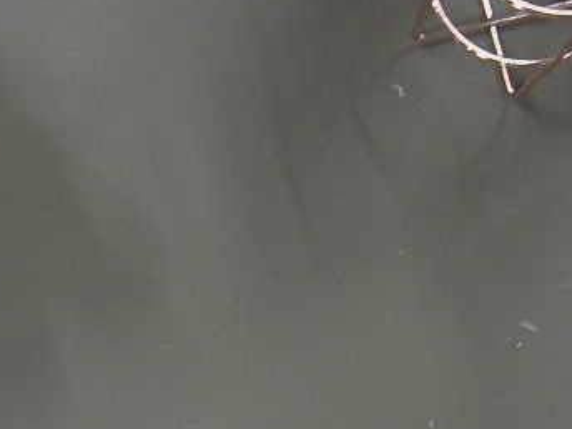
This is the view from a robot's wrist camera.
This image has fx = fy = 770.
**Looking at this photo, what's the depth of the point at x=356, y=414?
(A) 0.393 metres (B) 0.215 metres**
A

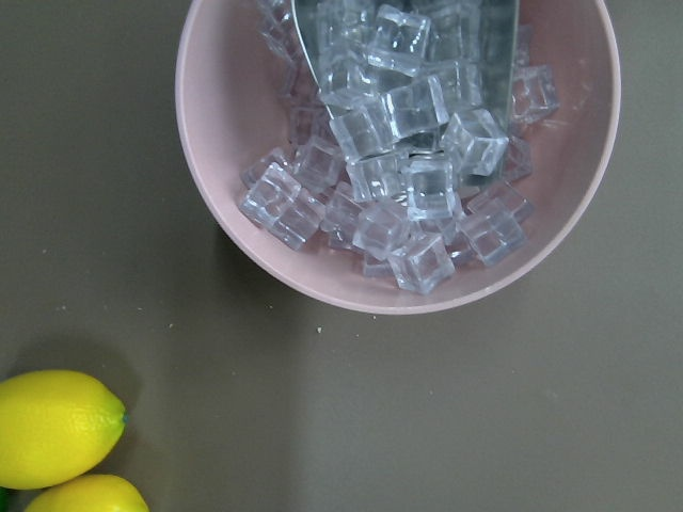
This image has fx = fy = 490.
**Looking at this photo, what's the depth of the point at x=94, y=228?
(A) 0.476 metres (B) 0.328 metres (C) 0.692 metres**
B

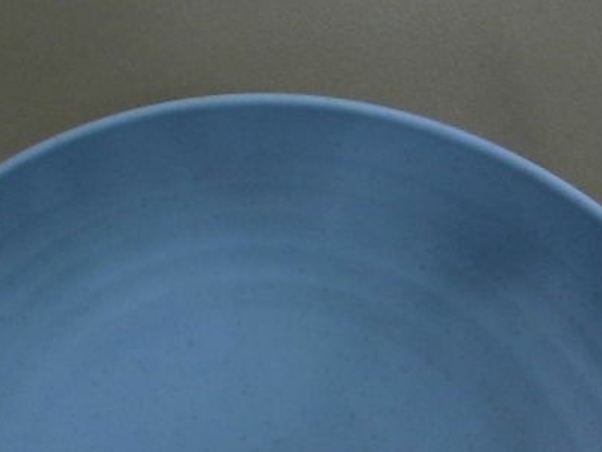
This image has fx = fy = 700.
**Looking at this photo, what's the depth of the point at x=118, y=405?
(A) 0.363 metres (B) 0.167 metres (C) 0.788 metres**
B

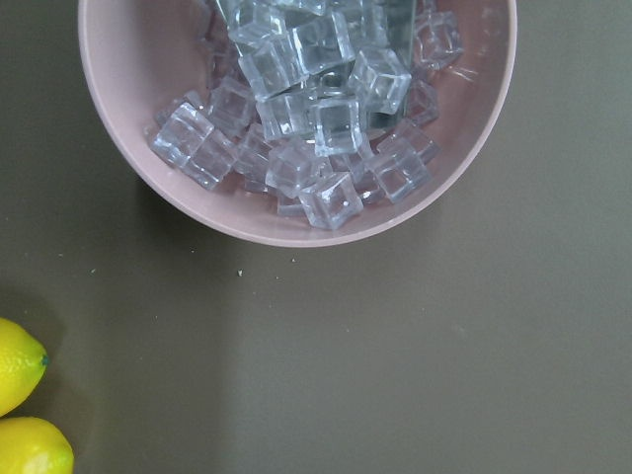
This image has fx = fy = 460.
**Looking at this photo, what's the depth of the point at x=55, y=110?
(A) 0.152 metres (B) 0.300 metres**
B

